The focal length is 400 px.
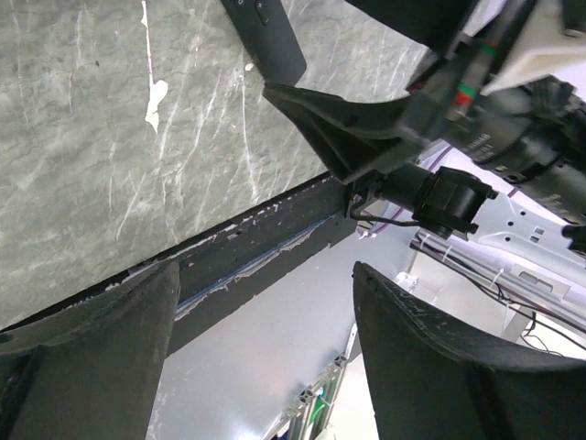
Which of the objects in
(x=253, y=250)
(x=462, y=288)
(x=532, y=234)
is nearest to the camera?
(x=253, y=250)

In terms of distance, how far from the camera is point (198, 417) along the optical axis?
0.49m

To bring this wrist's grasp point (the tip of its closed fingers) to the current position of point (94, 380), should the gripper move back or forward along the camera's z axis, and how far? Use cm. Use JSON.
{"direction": "back", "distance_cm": 6.8}

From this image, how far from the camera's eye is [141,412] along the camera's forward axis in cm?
10.8

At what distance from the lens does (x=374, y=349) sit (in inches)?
4.50

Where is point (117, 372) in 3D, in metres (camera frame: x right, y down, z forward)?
(-0.041, 0.036, 0.091)

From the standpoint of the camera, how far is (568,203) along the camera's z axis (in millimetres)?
225

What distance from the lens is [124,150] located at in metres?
0.25

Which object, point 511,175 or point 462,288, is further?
point 462,288

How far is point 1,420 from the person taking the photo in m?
0.06

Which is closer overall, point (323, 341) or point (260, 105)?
point (260, 105)

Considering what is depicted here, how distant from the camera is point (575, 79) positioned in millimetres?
624

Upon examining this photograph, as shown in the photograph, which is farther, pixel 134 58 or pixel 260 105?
pixel 260 105

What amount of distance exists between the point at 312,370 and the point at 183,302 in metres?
0.48

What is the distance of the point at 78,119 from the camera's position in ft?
0.72

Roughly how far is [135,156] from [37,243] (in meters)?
0.08

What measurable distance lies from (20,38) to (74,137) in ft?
0.18

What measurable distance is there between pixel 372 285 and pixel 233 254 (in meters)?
0.28

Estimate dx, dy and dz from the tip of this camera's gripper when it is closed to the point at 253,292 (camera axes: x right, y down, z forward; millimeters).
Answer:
(-35, 64, 300)

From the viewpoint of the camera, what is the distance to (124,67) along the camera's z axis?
0.23 metres

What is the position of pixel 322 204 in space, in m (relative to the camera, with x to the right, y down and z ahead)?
(0.036, -0.019, 0.491)

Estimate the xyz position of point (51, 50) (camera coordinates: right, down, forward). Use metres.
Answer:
(-0.122, -0.086, 0.195)

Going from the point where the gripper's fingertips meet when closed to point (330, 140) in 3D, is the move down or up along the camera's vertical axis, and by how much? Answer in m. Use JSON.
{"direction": "up", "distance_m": 0.066}

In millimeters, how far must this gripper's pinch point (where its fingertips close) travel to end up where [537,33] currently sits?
143

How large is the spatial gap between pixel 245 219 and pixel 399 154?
21.8 centimetres

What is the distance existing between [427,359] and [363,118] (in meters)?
0.15

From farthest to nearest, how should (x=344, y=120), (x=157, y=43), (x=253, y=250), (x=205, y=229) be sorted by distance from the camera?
(x=253, y=250) > (x=205, y=229) > (x=157, y=43) > (x=344, y=120)
